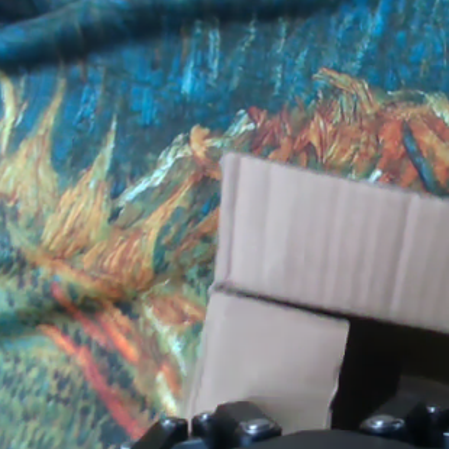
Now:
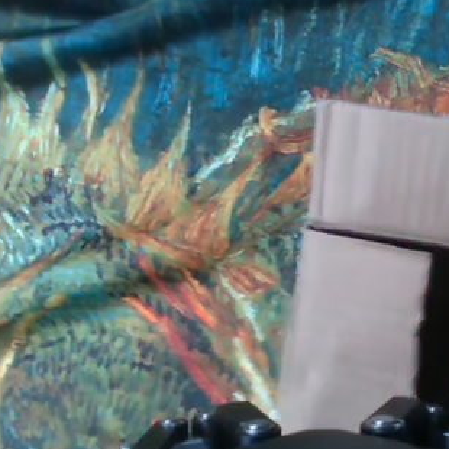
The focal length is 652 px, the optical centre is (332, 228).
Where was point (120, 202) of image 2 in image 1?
[37, 222]
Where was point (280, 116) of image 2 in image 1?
[213, 137]
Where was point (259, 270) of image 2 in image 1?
[187, 301]
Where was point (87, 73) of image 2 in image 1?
[2, 80]
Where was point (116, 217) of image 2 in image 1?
[32, 239]
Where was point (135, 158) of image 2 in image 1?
[54, 175]
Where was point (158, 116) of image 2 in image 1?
[80, 131]
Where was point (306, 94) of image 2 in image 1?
[242, 114]
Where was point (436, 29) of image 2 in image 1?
[385, 51]
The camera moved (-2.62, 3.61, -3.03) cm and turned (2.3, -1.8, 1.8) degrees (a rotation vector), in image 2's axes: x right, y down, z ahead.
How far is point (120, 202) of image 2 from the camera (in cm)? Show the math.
Same point in image 1: (37, 222)
Lens distortion: small
With the camera's turn undone = (37, 222) rotated by (-2.3, 1.8, -1.8) degrees = (62, 257)
Parallax in x = 62 - 120 = -58 px
Pixels from centre = 62 - 332 = -270 px
Depth = (focal length * move right - pixels from centre * move ahead) / parallax = (652 * (-2.62) - (-270) * (-3.03)) / (-58) = (-1708.24 - 818.1) / (-58) = -2526.34 / (-58) = 43.6 cm
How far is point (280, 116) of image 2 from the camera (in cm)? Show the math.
Same point in image 1: (213, 137)
Lens distortion: small
With the camera's turn undone = (213, 137) rotated by (-2.3, 1.8, -1.8) degrees = (232, 167)
Parallax in y = 167 - 116 = 51 px
Pixels from centre = 167 - 228 = -61 px
Depth = (focal length * move down - pixels from centre * move ahead) / parallax = (652 * 3.61 - (-61) * (-3.03)) / 51 = (2353.72 - 184.83) / 51 = 2168.89 / 51 = 42.5 cm
